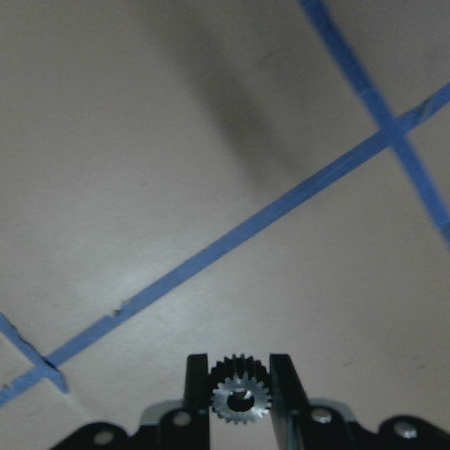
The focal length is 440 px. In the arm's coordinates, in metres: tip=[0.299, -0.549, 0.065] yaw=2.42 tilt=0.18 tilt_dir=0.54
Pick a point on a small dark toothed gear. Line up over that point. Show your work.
Small dark toothed gear: at (240, 400)
Going straight down, the gripper lands at: (238, 381)
Error right in the picture ≈ 0.000 m
Error up in the picture ≈ 0.006 m (as if seen from straight overhead; perspective puts the point's pixel below the landing spot)
Picture right, in the arm's axes = (cos(yaw), sin(yaw)) = (cos(2.42), sin(2.42)) = (-0.751, 0.661)
Picture up, in the arm's axes = (-sin(yaw), cos(yaw)) = (-0.661, -0.751)
Move = error right × picture right + error up × picture up = 0.000 × (-0.751, 0.661) + 0.006 × (-0.661, -0.751) = (-0.004, -0.005) m
Target = tip + move = (0.299, -0.549) + (-0.004, -0.005) = (0.295, -0.554) m
Length of the move = √((-0.004)² + (-0.005)²) = 0.006 m
Lined up before moving (within 0.02 m)? 0.006 < 0.02, so yes
